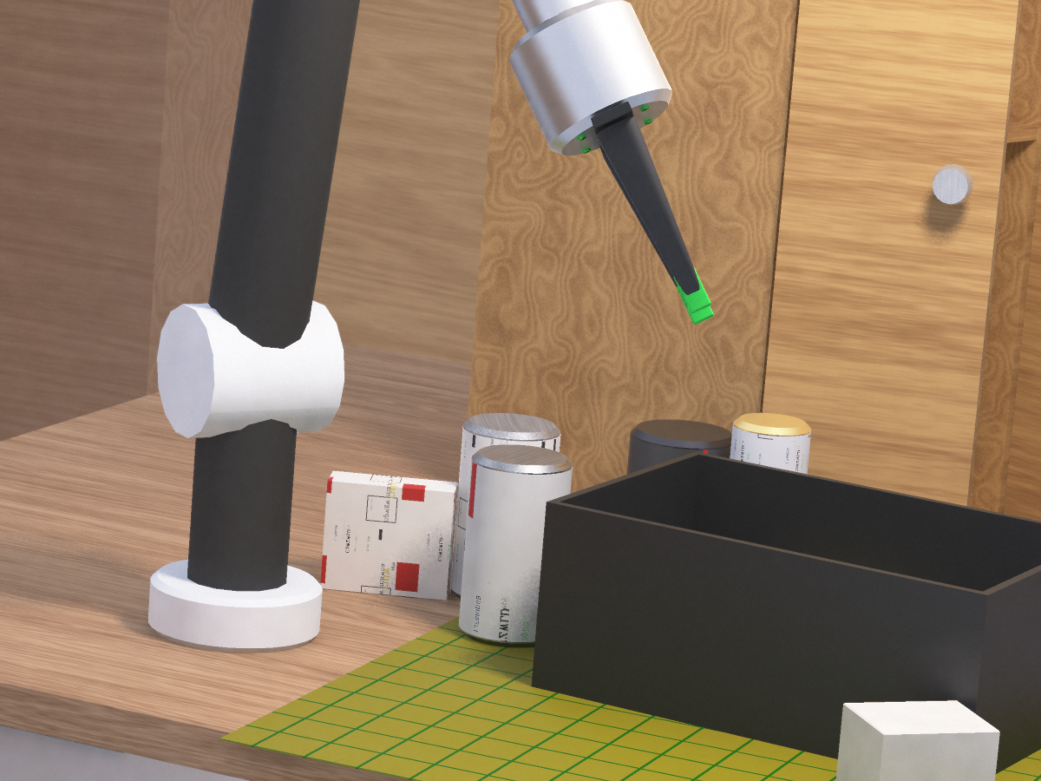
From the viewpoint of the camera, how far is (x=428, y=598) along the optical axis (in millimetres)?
2742

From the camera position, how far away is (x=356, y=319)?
604.1 cm

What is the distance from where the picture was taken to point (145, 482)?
9.865 ft

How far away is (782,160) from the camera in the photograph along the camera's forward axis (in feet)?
9.161

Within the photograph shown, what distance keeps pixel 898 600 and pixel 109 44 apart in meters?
2.052

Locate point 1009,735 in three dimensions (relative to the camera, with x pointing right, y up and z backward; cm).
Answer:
(29.6, -20.9, -245.6)

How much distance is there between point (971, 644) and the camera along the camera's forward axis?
239.6cm

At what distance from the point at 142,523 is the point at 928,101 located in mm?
632

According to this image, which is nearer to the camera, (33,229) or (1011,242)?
(1011,242)

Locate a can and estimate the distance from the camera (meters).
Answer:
(507,541), 2.620 meters

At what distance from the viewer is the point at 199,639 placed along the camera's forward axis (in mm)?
2579

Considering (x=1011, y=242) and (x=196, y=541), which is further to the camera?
(x=1011, y=242)

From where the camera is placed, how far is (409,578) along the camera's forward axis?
2741mm

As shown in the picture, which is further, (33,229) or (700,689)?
(33,229)

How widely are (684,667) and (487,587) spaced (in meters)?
0.186

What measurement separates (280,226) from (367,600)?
320 mm

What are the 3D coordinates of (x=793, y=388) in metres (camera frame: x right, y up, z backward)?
(0.189, 0.002, -2.809)

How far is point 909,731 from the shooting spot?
233.2cm
